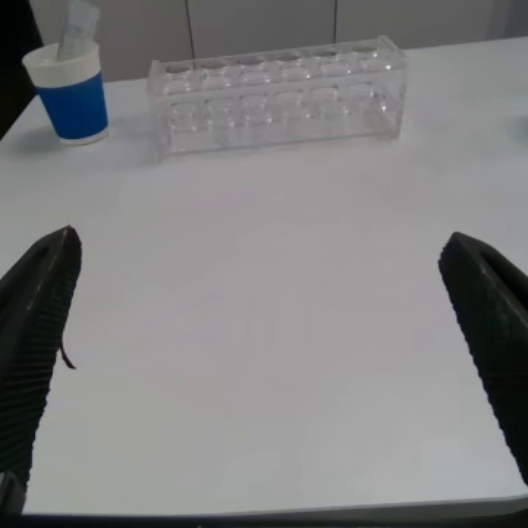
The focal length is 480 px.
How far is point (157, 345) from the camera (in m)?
0.297
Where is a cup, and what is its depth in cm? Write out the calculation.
Position in the image: (69, 82)
Endpoints: (61, 62), (73, 143)
Apparent size = √((73 − 61)² + (143 − 62)²) = 82 px
Real size ≈ 8.6 cm
Distance = focal length × real size / apparent size = 480 × 8.6 / 82 = 50.3 cm
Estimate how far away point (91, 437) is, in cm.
25.3
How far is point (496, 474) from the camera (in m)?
0.216
